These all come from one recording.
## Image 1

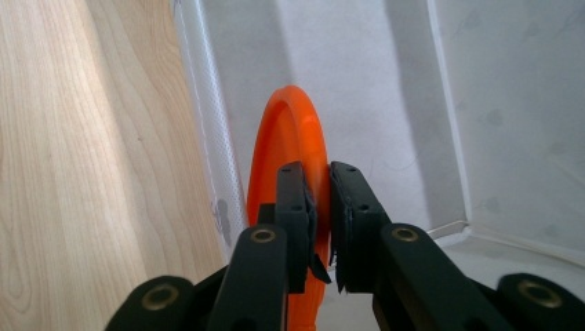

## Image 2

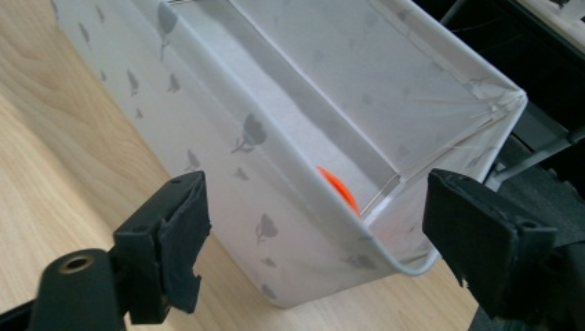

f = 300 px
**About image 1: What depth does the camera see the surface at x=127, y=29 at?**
about 27.5cm

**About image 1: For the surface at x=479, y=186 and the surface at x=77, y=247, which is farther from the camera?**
the surface at x=479, y=186

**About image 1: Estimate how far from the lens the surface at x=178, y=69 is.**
about 28.5cm

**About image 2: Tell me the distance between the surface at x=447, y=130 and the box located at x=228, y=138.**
about 30.0cm

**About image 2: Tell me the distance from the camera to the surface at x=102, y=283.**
about 5.4cm

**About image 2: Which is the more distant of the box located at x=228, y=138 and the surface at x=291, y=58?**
the surface at x=291, y=58

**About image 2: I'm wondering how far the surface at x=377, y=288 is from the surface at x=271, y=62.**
about 36.3cm

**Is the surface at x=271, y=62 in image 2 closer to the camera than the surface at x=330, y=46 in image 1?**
no

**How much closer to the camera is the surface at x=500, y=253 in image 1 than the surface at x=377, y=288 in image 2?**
5.7cm

